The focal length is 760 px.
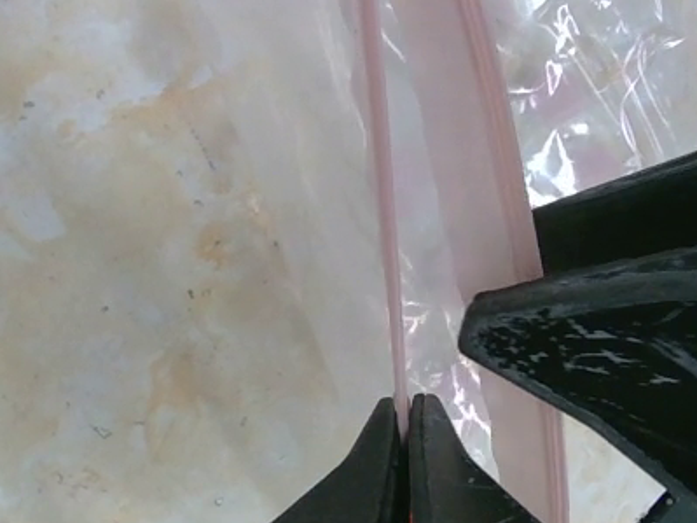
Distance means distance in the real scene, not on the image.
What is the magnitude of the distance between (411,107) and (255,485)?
0.154 meters

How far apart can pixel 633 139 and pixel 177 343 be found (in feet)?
0.738

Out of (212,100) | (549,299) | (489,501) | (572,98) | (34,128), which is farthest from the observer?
(572,98)

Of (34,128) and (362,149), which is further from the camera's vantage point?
(362,149)

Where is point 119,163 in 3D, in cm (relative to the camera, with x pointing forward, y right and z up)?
(26.3, -7.6, 3.2)

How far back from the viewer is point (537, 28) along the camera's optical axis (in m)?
0.331

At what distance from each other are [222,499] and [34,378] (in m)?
0.074

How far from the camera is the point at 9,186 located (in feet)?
0.820

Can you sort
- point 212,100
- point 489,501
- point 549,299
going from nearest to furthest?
point 489,501
point 549,299
point 212,100

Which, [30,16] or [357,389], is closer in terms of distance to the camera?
[30,16]

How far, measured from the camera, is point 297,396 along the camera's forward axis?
0.277 meters

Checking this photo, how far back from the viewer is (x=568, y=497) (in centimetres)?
31.6

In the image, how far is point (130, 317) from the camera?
0.259m

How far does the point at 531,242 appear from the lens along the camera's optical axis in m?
0.148

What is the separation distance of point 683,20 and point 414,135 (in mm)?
170

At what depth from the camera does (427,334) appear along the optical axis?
0.951ft

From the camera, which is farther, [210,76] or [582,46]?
[582,46]

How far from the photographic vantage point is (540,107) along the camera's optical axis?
328mm

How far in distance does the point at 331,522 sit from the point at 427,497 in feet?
0.047

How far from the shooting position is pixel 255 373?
0.273 meters

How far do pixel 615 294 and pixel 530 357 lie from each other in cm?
2.2

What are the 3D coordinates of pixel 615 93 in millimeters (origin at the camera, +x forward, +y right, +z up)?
(345, 124, 77)

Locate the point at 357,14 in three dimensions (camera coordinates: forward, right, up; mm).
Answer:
(300, 4, 95)
